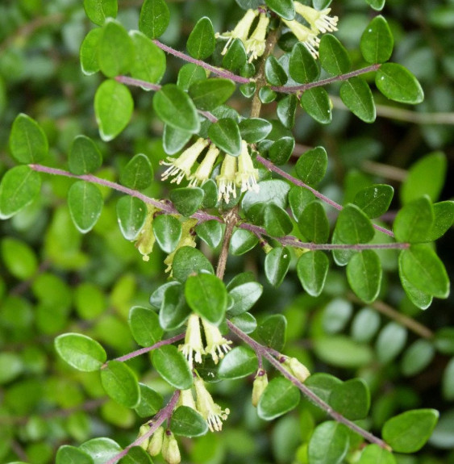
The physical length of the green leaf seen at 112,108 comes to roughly 11 mm.
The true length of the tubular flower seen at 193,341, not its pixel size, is 12 mm.
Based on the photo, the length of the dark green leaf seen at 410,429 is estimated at 12 mm.
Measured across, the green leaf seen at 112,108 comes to 7 mm.
